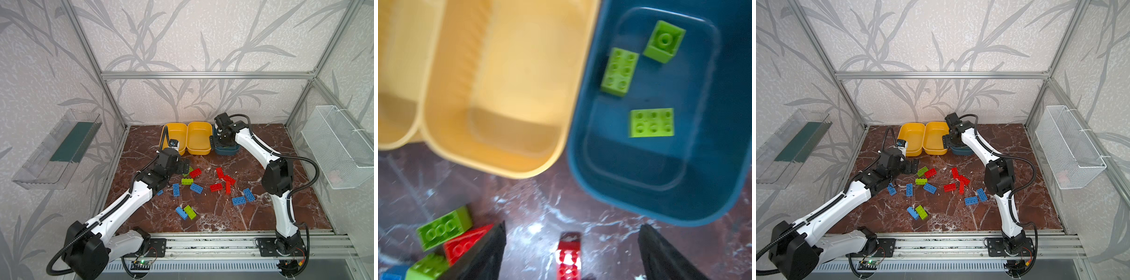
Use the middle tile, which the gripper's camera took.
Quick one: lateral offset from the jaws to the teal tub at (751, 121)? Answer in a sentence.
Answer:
The left/right gap between the gripper fingers and the teal tub at (751, 121) measures 17.0 cm right.
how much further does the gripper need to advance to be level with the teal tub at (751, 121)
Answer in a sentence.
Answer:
Measured along the approach axis, the fingertips are short of the teal tub at (751, 121) by 7.4 cm.
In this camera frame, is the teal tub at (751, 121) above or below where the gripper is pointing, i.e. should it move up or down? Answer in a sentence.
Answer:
Per the wrist feed, pointing the jaws at the teal tub at (751, 121) needs a move up.
